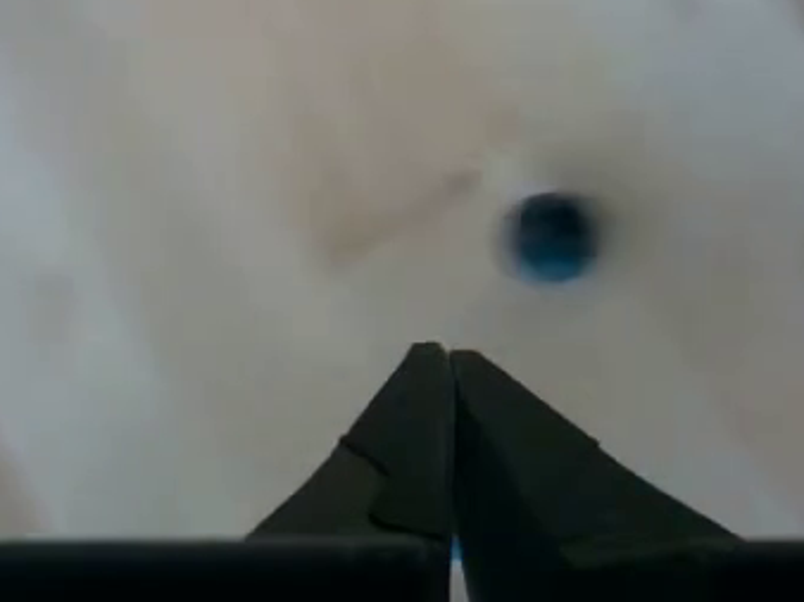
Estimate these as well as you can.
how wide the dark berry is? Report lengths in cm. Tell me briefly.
1.6 cm

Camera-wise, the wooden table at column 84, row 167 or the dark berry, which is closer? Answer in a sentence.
The dark berry is nearer the lens.

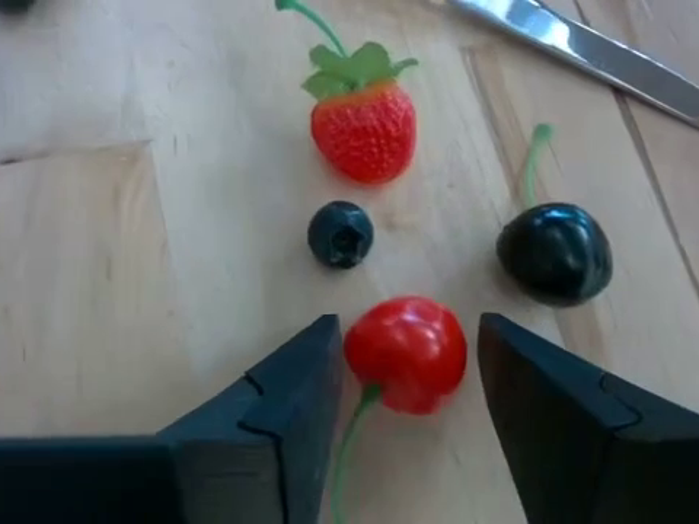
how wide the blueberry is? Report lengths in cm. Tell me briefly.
1.5 cm

